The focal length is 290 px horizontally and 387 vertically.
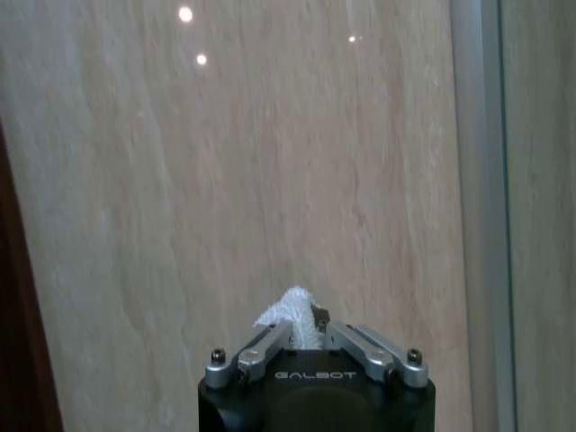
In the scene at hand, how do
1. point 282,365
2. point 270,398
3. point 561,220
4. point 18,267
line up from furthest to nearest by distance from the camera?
point 561,220 → point 18,267 → point 282,365 → point 270,398

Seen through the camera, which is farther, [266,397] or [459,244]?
[459,244]

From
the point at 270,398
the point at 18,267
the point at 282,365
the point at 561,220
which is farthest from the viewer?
the point at 561,220

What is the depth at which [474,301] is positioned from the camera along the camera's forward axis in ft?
1.19

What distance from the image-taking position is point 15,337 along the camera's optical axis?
276 millimetres

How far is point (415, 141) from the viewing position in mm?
333

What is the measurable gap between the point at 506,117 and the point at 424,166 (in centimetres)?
10.0

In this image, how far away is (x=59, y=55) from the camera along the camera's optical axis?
272 millimetres

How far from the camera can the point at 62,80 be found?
0.900 ft

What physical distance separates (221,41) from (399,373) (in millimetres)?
274

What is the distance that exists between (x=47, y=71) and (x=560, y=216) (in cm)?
53.8

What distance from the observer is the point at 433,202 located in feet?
1.12

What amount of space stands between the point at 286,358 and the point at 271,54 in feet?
0.79

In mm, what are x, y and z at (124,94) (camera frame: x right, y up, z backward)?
(-162, 92, -283)

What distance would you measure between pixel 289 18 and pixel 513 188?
0.31 metres

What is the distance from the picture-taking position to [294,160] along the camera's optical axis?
31.3cm

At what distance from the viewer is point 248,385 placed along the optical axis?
0.405 feet

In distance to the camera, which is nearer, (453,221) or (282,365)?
(282,365)

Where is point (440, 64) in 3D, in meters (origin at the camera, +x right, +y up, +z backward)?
(0.169, 0.133, -0.330)

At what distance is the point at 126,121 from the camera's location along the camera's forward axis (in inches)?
11.23

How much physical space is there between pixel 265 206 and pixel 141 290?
0.470 ft

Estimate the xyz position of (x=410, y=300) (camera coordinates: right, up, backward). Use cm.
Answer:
(14.2, -7.1, -34.7)

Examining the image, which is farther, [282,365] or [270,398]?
[282,365]
